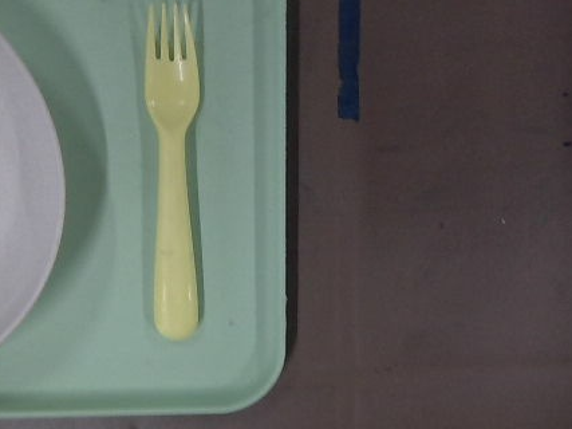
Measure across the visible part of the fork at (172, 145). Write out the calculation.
True size ≈ 14.4 cm
Endpoints: (172, 40), (172, 338)
Size in pixels = 338 - 40 = 298 px
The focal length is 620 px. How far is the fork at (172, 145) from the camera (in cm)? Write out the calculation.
Depth = focal length * true size / size in pixels = 620 * 14.4 / 298 = 30.0 cm
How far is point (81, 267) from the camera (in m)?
0.312
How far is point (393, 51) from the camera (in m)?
0.294
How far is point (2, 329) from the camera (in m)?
0.305
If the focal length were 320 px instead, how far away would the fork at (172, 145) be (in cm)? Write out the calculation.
Depth = focal length * true size / size in pixels = 320 * 14.4 / 298 = 15.5 cm
